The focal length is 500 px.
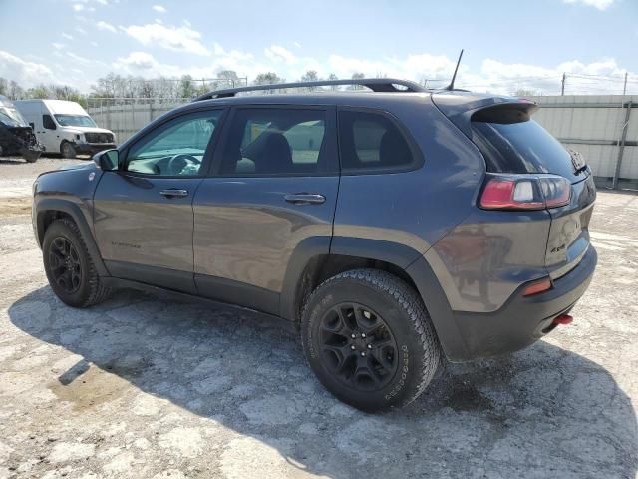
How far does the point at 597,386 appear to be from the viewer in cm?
306

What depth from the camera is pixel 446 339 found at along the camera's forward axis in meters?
2.53

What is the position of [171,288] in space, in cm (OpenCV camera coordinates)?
(-107, 36, 363)

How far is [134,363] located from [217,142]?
1566mm

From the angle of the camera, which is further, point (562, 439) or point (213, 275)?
point (213, 275)

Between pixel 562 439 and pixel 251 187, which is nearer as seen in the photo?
pixel 562 439

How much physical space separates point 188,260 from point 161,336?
0.72 metres

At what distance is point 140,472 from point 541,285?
6.77ft

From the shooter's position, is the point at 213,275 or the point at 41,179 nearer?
the point at 213,275

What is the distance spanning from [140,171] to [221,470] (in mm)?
2297

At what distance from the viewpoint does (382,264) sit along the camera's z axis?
109 inches

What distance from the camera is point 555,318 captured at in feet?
8.50

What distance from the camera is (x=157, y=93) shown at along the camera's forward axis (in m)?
24.3

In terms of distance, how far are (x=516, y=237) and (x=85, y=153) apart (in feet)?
65.7

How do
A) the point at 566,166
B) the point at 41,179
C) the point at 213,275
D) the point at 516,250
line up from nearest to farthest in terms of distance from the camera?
the point at 516,250 → the point at 566,166 → the point at 213,275 → the point at 41,179

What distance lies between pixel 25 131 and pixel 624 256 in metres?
18.4

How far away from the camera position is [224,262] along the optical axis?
3.22 m

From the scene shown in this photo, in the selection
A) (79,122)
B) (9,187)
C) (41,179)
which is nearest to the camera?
(41,179)

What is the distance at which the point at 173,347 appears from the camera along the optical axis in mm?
3543

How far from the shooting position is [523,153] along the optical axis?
8.30ft

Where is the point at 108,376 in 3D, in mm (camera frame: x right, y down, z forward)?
(-1322, 859, 3143)

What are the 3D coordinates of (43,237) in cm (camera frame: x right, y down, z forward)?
(-241, -2, 438)

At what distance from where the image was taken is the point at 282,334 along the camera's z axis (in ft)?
12.5
